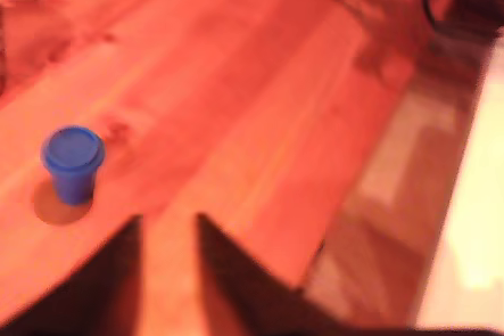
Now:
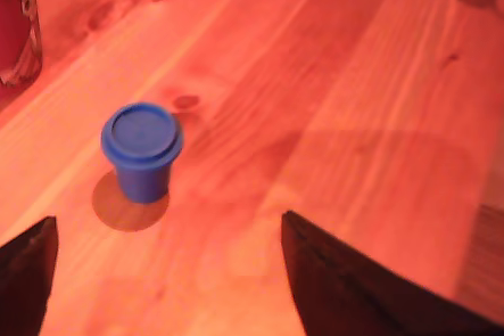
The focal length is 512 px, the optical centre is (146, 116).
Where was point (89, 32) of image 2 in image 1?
[47, 63]
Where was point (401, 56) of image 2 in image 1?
[294, 105]
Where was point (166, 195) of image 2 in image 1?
[90, 200]
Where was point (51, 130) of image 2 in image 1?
[6, 141]
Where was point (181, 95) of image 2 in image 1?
[115, 121]
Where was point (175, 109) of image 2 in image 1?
[109, 133]
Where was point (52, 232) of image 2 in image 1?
on the gripper
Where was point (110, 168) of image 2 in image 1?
[48, 174]
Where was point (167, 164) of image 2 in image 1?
[90, 175]
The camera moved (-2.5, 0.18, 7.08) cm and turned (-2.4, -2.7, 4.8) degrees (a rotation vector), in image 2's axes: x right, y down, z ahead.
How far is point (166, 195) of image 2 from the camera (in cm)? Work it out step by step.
In image 1: (90, 200)
Lens distortion: small
Without the rotation = (90, 200) rotated by (2.4, 2.7, -4.8) degrees = (121, 181)
Parallax in x = 121 - 166 = -45 px
Pixels from centre = 121 - 146 = -25 px
Depth = (focal length * move right - pixels from centre * move ahead) / parallax = (512 * (-2.5) - (-25) * 7.08) / (-45) = (-1280 - (-177)) / (-45) = -1103 / (-45) = 24.5 cm
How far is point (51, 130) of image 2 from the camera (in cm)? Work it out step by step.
In image 1: (6, 141)
Lens distortion: small
Without the rotation = (6, 141) rotated by (2.4, 2.7, -4.8) degrees = (33, 130)
Parallax in x = 33 - 51 = -18 px
Pixels from centre = 33 - 146 = -113 px
Depth = (focal length * move right - pixels from centre * move ahead) / parallax = (512 * (-2.5) - (-113) * 7.08) / (-18) = (-1280 - (-800.04)) / (-18) = -479.96 / (-18) = 26.7 cm
